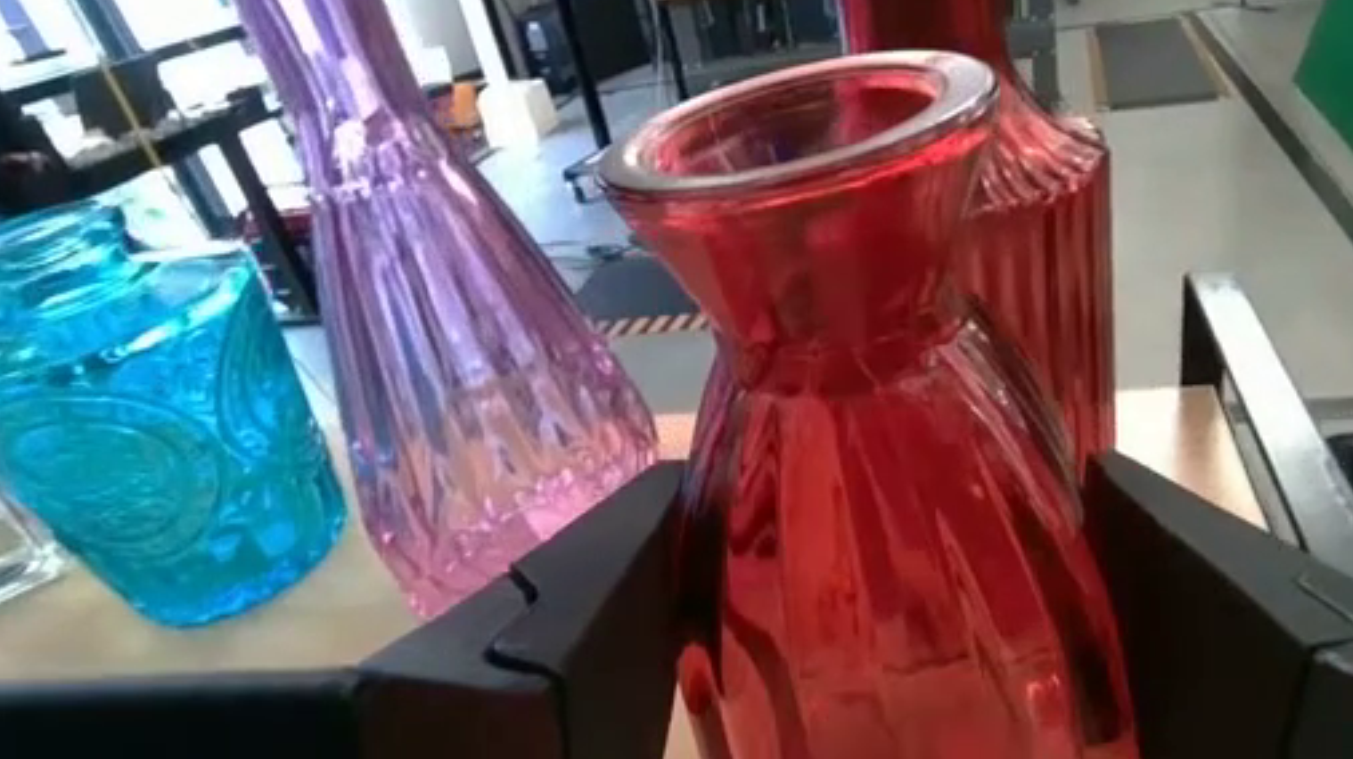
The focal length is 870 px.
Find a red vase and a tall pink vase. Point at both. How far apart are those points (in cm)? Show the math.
Red vase: at (902, 672), depth ~ 8.0 cm
Tall pink vase: at (498, 423), depth ~ 17.6 cm
Difference across the image ~ 7.2 cm
Depth difference = 17.6 - 8.0 = 9.6 cm
Straight-line distance = sqrt(difference across the image**2 + depth difference**2) = sqrt(7.2**2 + 9.6**2) = 12.0 cm
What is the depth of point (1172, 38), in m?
4.175
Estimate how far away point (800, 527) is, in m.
0.080
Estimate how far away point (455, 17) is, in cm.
387.7
